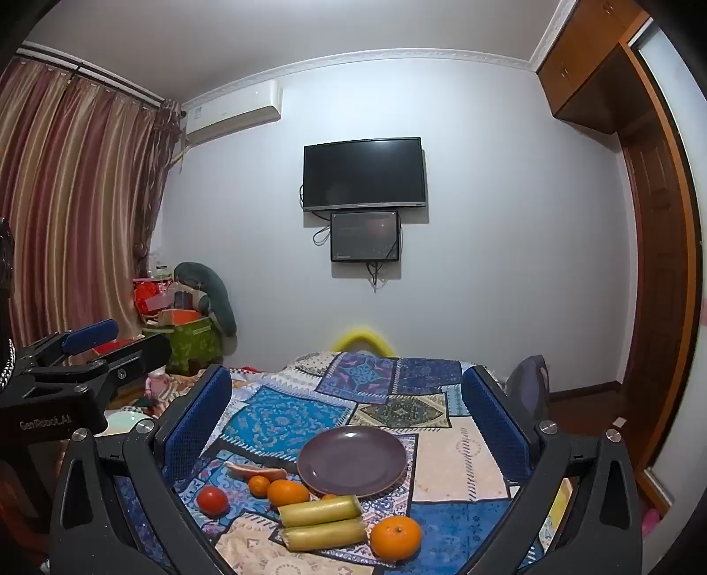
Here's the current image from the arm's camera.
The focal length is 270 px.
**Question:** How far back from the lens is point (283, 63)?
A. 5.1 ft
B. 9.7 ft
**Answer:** A

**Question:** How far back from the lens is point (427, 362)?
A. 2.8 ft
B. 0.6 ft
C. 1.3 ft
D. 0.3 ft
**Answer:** A

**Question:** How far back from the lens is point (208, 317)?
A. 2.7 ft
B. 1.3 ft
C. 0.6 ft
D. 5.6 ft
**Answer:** D

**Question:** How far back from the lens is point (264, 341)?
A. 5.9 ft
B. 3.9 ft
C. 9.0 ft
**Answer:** A

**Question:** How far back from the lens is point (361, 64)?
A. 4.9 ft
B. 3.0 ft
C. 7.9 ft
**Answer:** A

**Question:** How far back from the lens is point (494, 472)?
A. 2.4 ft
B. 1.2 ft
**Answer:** B

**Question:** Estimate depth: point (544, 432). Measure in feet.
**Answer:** 0.2 ft

